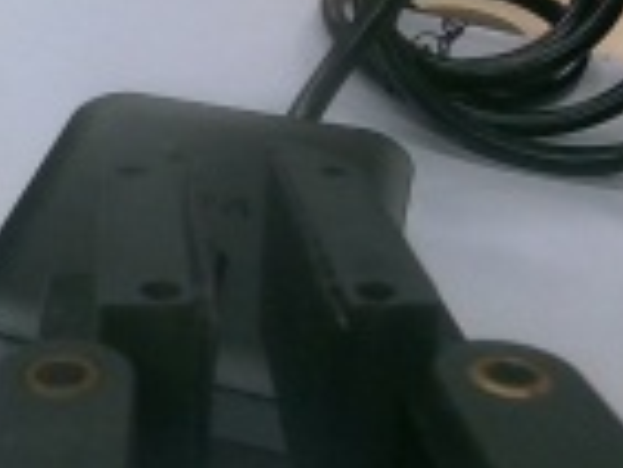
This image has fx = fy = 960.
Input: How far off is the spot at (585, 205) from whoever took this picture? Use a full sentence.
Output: Relative to the camera, the spot at (585, 205) sits at a depth of 249 millimetres.
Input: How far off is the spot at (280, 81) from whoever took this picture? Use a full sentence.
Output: Relative to the camera, the spot at (280, 81) sits at a depth of 277 millimetres.
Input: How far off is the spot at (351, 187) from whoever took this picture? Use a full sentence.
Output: Relative to the camera, the spot at (351, 187) sits at a depth of 102 millimetres.
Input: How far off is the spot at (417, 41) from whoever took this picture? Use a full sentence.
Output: Relative to the camera, the spot at (417, 41) sits at a depth of 290 millimetres.
